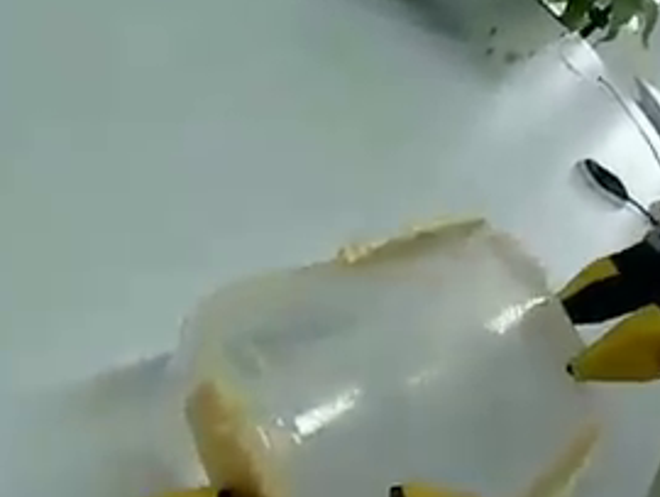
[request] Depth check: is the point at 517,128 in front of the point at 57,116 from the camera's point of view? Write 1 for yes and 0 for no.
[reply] 0
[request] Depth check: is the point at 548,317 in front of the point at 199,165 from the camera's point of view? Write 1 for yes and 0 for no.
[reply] 1
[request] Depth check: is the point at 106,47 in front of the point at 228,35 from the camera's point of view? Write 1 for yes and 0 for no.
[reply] 1
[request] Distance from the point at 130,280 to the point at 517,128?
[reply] About 0.483 m
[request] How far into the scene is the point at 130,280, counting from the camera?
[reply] About 0.201 m
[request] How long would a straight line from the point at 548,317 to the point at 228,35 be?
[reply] About 0.275 m
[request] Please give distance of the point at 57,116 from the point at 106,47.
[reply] About 0.068 m
